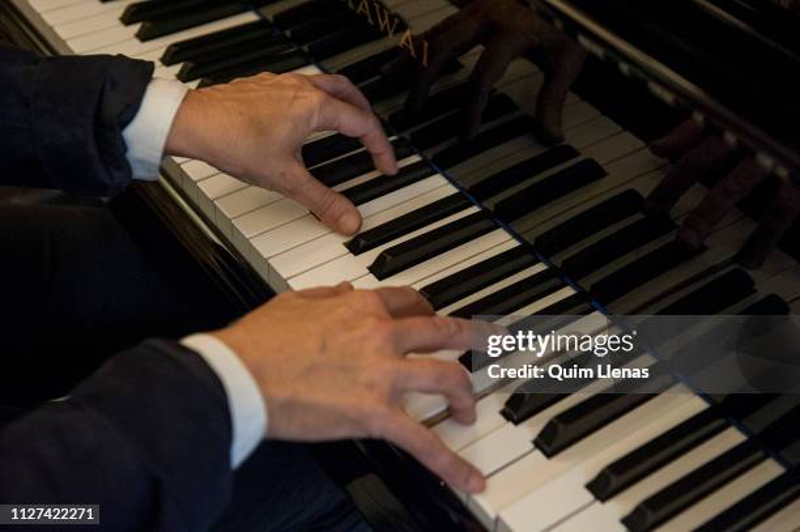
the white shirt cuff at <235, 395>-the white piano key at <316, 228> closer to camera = The white shirt cuff.
